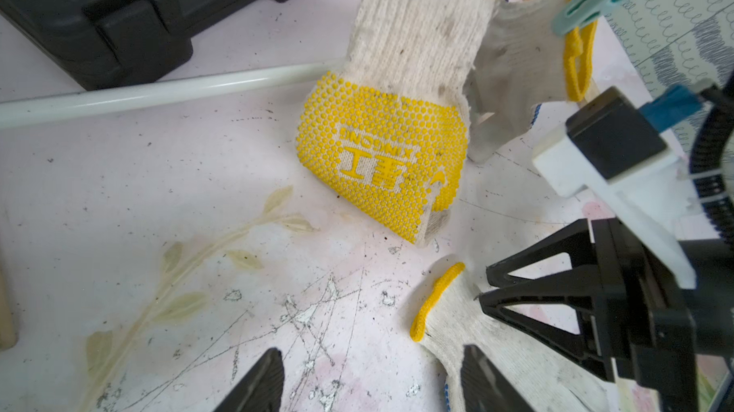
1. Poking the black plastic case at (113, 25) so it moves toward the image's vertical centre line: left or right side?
left
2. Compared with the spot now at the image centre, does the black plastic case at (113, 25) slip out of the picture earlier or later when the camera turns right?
earlier
